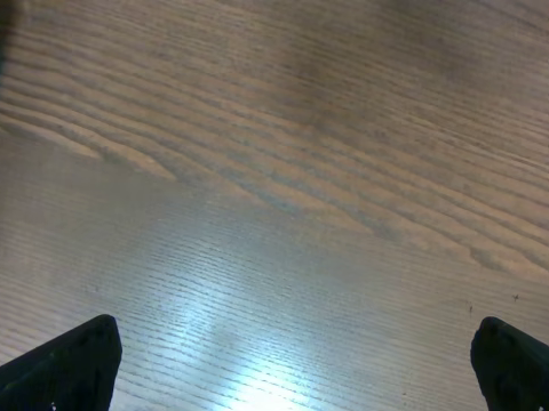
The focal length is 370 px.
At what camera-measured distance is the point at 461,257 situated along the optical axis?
292 millimetres

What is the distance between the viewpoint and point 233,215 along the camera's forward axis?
29.7 cm

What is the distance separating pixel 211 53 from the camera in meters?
0.290

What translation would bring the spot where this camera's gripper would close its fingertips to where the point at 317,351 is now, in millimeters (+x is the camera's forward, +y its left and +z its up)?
(206, -31, -85)

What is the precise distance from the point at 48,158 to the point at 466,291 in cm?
35.1

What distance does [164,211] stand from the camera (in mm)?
299

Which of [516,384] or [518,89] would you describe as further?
[518,89]

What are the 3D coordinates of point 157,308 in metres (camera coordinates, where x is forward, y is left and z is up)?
(0.304, 0.094, -0.083)

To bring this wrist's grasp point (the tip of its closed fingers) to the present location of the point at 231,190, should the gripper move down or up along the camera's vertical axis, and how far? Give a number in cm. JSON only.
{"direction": "up", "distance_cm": 4.6}

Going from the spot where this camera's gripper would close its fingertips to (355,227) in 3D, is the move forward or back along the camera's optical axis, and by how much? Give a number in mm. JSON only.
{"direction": "forward", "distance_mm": 199}

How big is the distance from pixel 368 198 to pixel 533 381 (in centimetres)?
22.7

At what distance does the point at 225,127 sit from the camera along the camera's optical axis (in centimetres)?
29.3

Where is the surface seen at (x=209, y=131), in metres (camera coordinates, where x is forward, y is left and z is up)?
(0.294, 0.050, 0.058)

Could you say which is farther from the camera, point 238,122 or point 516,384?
point 238,122

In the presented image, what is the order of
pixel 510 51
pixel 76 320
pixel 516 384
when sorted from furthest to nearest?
pixel 76 320
pixel 510 51
pixel 516 384

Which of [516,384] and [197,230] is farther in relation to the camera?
[197,230]

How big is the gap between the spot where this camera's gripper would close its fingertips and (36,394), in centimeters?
5.4

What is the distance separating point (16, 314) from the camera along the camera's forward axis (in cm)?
30.9

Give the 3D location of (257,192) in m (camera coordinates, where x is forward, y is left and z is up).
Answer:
(0.295, 0.013, 0.010)

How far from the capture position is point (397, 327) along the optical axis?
0.976 feet

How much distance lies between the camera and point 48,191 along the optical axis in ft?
0.990

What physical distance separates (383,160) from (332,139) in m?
0.044

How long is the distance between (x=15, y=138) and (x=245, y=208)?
0.617 feet

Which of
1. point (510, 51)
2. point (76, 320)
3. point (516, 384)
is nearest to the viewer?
point (516, 384)

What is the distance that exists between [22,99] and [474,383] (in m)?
0.430

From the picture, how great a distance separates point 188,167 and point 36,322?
0.177 metres

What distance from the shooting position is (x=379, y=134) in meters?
0.289
